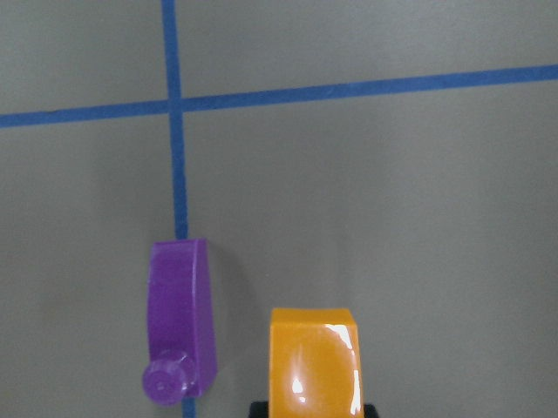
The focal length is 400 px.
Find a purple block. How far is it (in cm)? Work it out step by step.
Pixel: (180, 370)
Endpoints: (180, 240), (180, 401)
Apparent size = 401 - 240 = 161 px
Real size ≈ 9.4 cm
Distance = focal length * real size / apparent size = 400 * 9.4 / 161 = 23.4 cm
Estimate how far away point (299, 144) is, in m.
0.277
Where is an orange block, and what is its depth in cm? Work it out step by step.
Pixel: (315, 353)
Endpoints: (269, 363), (359, 363)
Apparent size = 359 - 269 = 90 px
Real size ≈ 3.1 cm
Distance = focal length * real size / apparent size = 400 * 3.1 / 90 = 13.8 cm
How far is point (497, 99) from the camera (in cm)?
26.3
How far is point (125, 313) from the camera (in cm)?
28.6
